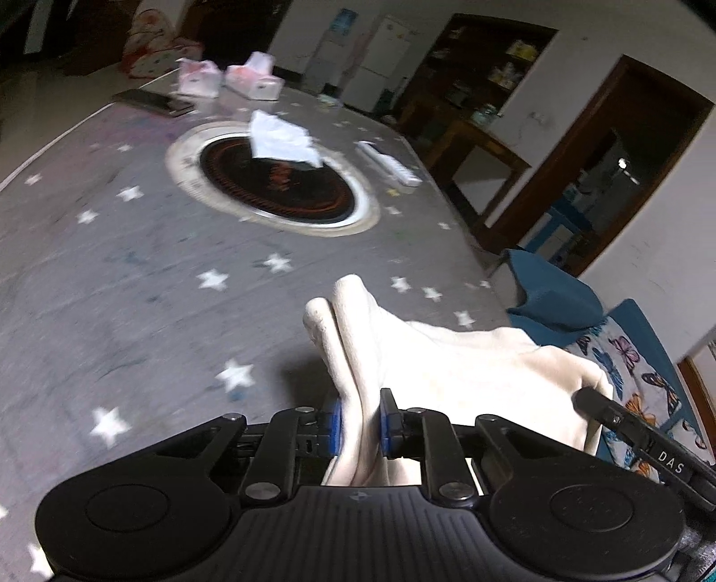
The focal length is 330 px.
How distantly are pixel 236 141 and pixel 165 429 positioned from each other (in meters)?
0.445

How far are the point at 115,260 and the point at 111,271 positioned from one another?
0.046 feet

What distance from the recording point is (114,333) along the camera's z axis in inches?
7.25

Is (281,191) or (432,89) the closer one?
(281,191)

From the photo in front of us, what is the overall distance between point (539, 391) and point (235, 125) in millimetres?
579

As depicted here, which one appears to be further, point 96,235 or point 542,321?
point 542,321

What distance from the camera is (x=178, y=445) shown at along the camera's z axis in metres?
0.074

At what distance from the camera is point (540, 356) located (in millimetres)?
210

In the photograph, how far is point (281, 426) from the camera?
0.091m

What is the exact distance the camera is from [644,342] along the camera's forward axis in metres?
1.152

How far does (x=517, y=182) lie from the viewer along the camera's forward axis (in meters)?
2.230

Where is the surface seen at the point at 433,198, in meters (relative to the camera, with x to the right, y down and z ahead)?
(0.153, -0.243, 0.652)

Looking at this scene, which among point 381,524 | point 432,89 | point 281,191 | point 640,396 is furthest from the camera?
point 432,89

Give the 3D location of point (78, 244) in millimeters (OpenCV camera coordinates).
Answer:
(-242, -61, 205)

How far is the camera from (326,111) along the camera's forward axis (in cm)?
76.6

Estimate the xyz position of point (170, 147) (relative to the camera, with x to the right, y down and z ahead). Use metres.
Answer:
(-0.256, -0.225, 0.354)

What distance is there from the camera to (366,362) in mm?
145

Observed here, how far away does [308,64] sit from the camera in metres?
3.572

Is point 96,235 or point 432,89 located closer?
point 96,235

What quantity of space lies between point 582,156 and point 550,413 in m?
2.608

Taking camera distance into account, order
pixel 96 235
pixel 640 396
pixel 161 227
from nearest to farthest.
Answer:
pixel 96 235
pixel 161 227
pixel 640 396

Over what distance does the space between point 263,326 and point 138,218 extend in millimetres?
169

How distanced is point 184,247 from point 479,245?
8.466ft
